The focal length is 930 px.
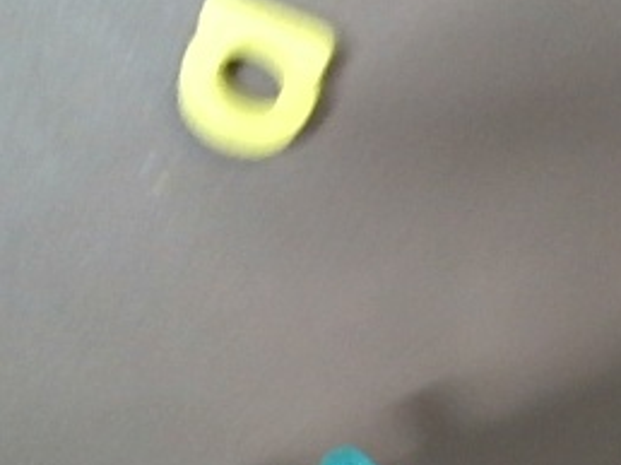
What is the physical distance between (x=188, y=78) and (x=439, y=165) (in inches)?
1.90

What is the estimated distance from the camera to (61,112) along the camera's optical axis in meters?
0.185

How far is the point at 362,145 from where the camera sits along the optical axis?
0.178 m

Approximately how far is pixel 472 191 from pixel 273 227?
39 mm

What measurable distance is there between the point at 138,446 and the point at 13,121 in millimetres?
68

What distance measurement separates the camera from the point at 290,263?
0.605ft

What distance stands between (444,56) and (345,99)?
20 millimetres

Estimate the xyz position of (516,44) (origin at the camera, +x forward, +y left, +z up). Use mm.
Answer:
(171, -38, 35)

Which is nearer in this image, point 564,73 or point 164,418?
point 564,73

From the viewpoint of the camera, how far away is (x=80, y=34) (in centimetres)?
18.2

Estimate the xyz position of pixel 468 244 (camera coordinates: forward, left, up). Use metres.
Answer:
(0.179, -0.031, -0.002)

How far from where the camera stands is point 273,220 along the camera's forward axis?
0.183 metres

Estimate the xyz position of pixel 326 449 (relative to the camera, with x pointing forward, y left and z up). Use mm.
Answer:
(190, -4, -44)

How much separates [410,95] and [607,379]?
69mm

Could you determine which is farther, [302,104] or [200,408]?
[200,408]

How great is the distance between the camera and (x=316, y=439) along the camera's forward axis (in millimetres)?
190

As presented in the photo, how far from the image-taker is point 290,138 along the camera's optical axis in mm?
172

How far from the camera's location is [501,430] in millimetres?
185

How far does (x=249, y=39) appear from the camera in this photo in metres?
0.169

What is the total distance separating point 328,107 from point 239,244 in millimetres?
32
